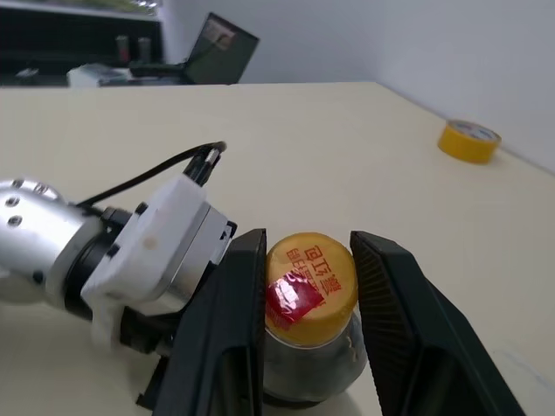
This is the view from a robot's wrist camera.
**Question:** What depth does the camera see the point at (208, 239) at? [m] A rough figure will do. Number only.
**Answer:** 0.14

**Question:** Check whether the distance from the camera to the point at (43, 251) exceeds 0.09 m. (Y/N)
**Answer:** Y

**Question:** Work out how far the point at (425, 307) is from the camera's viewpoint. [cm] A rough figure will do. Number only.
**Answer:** 7

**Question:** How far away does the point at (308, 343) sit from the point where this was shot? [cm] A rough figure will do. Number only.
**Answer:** 9

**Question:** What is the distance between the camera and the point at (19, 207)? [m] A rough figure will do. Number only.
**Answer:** 0.17

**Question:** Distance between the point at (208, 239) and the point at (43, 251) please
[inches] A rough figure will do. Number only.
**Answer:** 3

